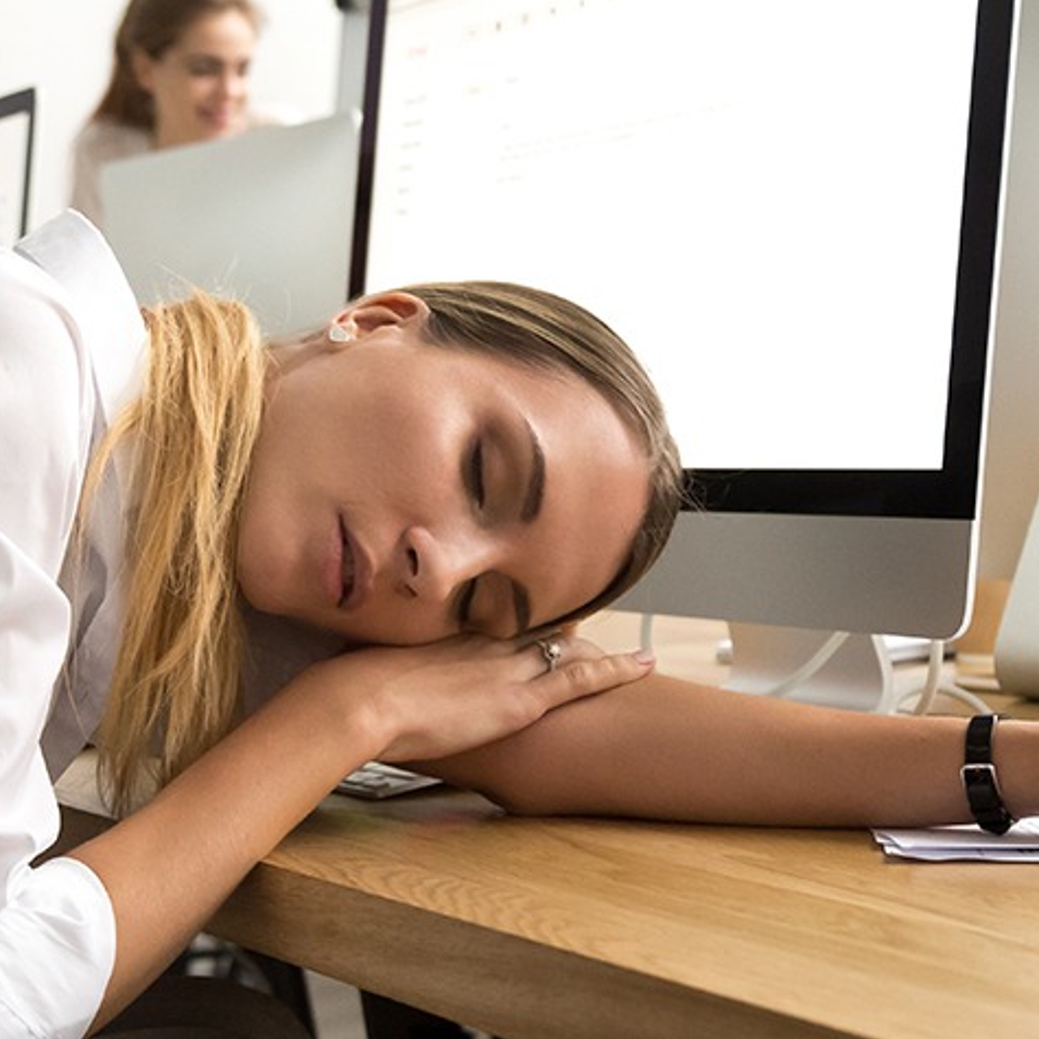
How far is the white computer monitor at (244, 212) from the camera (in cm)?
196.6
